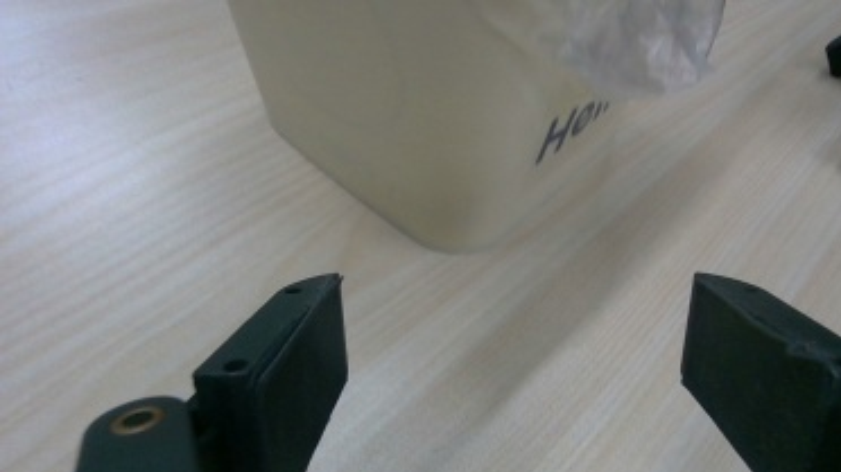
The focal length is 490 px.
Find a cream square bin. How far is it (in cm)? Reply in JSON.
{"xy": [421, 98], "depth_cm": 14.5}
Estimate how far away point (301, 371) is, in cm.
7.9
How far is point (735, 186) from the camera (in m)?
0.249
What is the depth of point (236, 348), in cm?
7.1
